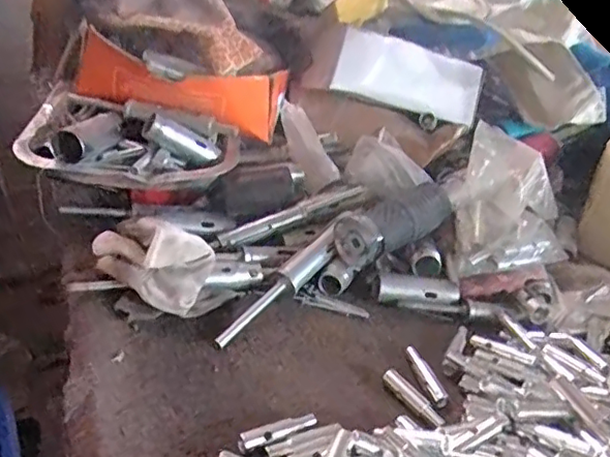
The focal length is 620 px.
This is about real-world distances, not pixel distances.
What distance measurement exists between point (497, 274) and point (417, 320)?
8.1cm

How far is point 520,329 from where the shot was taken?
49.4 cm

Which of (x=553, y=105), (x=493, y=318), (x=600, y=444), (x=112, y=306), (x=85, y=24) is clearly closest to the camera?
(x=600, y=444)

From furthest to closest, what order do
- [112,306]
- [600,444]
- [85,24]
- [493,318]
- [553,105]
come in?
[553,105] > [85,24] > [493,318] > [112,306] > [600,444]

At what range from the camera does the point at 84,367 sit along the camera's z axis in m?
0.39

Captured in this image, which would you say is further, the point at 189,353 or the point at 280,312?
the point at 280,312

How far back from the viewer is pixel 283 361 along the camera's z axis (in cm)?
44.0

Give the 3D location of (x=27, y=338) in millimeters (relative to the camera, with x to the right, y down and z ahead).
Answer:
(-457, 181, 1017)

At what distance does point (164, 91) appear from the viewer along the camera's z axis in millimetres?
550

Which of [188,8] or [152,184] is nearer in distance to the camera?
[152,184]

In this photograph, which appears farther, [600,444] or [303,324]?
[303,324]

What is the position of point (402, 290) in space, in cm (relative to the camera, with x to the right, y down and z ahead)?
(8.0, 5.1, 50.8)

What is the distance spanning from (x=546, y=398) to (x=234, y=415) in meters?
0.21

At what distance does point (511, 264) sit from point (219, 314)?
0.820 feet

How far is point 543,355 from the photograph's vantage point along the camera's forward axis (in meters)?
0.47

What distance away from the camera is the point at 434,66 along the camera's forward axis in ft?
2.15

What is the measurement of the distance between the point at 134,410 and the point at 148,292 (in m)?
0.10

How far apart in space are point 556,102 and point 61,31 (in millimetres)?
554

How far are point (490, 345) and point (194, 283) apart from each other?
0.23 metres

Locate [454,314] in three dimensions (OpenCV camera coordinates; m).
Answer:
(0.124, 0.071, 0.512)

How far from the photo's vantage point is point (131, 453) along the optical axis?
0.35m

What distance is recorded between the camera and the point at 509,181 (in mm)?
583

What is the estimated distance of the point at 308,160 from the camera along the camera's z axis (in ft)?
1.96
